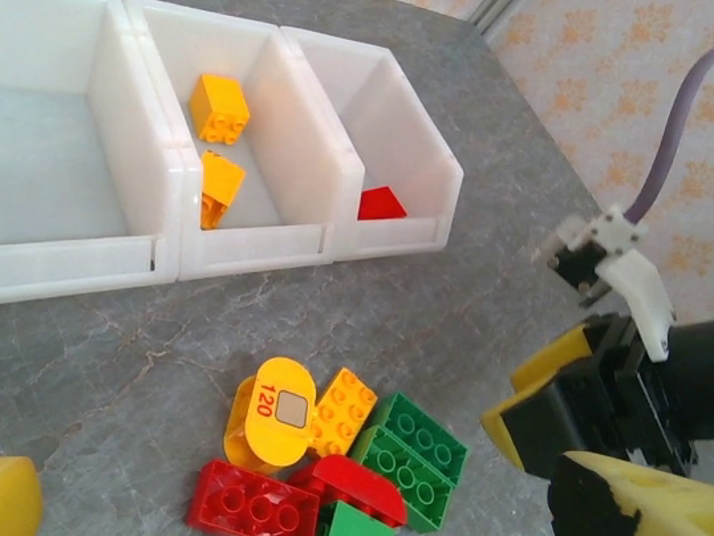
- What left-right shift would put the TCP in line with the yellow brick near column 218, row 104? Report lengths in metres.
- Estimate: 0.055 metres left.
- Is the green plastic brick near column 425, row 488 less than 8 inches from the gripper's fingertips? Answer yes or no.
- no
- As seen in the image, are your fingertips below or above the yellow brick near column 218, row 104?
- In the image, the fingertips are below the yellow brick near column 218, row 104.
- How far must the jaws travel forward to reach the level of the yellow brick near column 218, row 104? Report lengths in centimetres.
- 34.0 centimetres or so.
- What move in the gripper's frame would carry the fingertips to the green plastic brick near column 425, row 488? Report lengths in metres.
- Move the gripper 0.084 metres right, 0.181 metres down and 0.169 metres forward.
